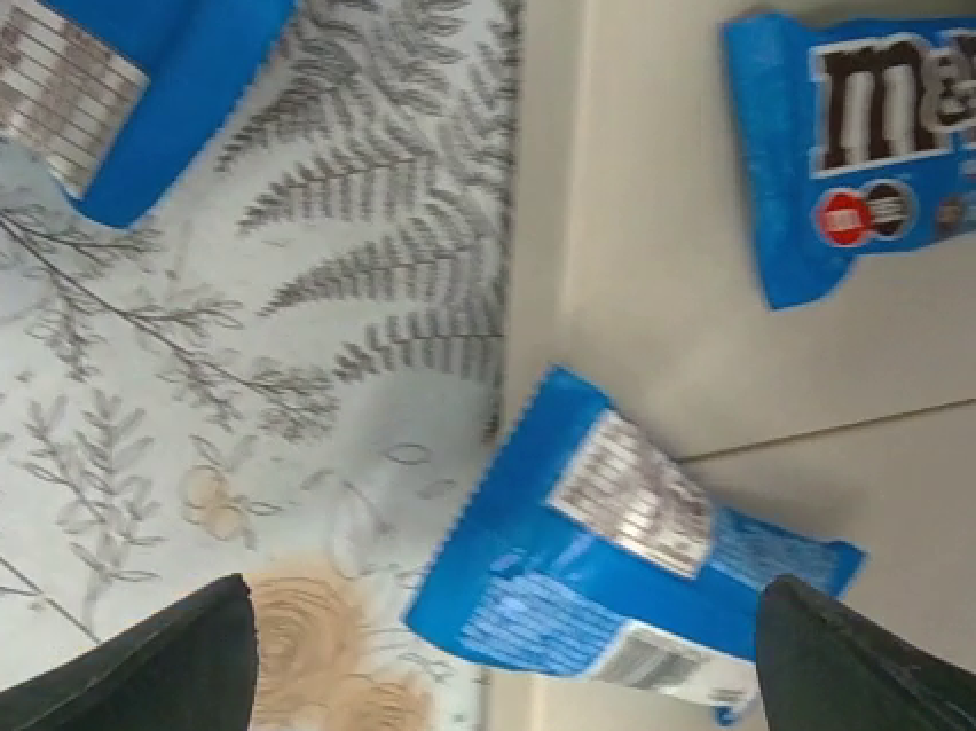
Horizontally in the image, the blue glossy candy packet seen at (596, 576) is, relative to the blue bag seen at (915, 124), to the left.
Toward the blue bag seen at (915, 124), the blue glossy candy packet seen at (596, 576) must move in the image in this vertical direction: up.
